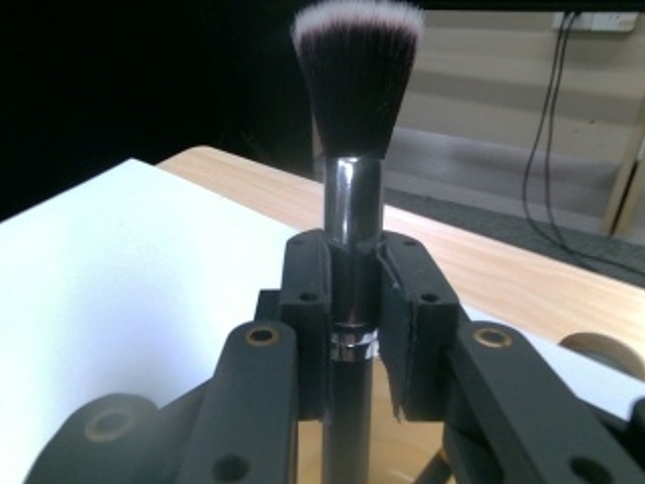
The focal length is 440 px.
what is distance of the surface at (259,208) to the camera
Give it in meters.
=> 0.47
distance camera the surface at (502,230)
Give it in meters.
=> 1.55
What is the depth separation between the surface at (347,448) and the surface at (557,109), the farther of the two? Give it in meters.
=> 1.16
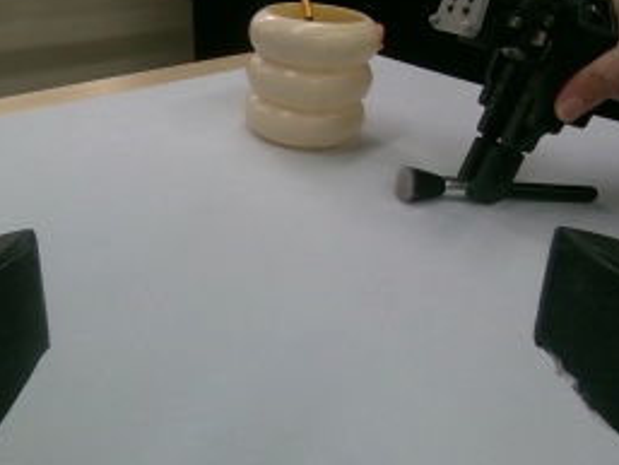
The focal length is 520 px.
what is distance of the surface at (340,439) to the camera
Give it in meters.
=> 0.20
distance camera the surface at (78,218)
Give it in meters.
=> 0.30
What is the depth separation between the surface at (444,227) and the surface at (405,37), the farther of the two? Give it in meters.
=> 0.81
